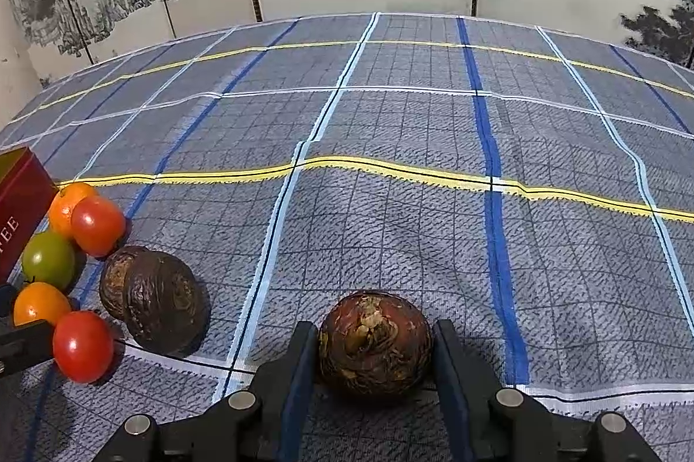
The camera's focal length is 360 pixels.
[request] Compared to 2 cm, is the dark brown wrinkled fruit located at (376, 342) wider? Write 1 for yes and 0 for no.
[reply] 1
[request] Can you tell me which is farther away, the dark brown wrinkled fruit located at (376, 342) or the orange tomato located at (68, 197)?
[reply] orange tomato
